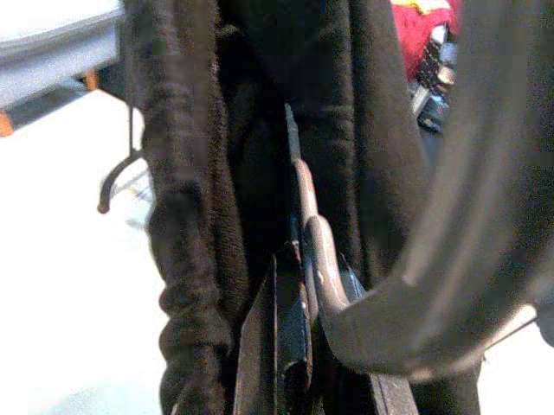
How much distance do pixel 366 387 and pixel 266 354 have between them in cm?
2.0

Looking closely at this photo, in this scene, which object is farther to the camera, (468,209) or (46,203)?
(46,203)

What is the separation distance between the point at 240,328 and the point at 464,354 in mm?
48

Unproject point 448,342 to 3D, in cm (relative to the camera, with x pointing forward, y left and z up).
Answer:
(6.4, -3.2, -2.6)

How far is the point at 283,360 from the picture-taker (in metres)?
0.06

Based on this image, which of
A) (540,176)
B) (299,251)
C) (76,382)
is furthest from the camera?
(76,382)

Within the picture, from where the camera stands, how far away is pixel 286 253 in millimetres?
85

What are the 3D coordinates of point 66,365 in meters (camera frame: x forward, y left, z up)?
(0.698, 0.418, -0.320)

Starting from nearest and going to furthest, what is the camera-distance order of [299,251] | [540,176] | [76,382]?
[540,176] < [299,251] < [76,382]

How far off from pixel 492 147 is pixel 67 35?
1.09 metres

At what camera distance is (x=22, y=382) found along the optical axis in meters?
0.66

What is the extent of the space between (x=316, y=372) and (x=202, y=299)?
2.8 cm

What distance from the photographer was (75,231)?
2.888 ft

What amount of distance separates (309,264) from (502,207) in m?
0.04

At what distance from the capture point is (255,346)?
0.212 ft

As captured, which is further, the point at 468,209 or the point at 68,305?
the point at 68,305

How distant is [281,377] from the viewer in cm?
6.0

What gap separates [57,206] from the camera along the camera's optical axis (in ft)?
2.99

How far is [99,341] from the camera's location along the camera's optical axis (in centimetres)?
74.0

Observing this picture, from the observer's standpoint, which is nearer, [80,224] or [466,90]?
[466,90]

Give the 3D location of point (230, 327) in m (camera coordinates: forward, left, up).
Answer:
(0.083, 0.011, -0.029)

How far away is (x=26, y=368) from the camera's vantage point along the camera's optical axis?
67.8 centimetres

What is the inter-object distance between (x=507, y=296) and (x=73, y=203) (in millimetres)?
1040
